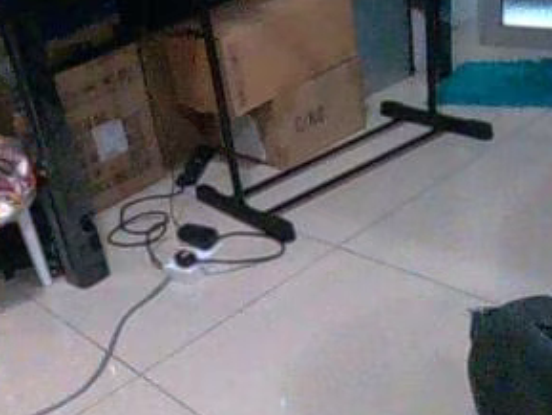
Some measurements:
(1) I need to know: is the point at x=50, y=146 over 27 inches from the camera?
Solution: yes
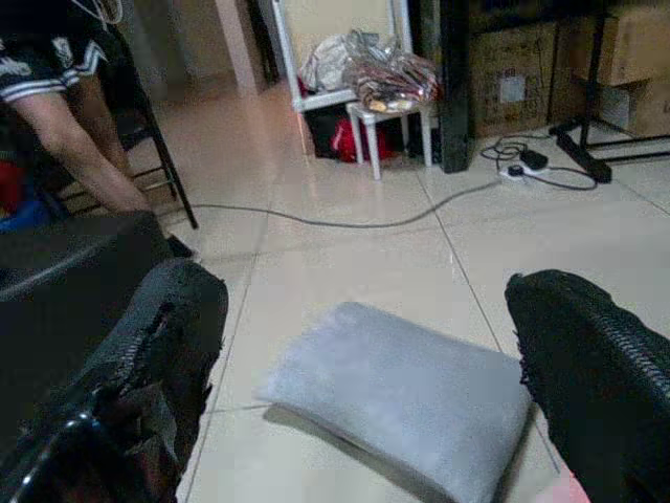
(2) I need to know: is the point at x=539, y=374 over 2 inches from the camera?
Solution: yes
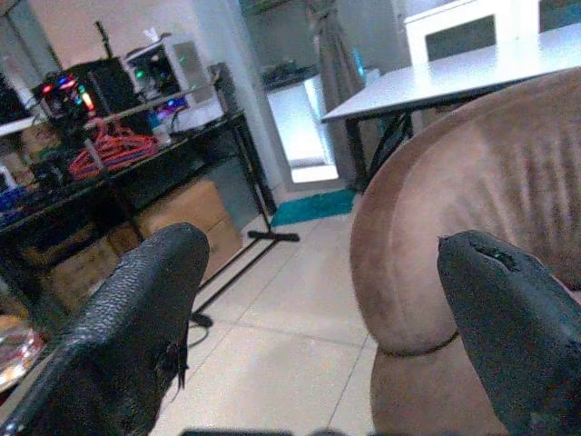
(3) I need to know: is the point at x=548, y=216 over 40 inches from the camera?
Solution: no
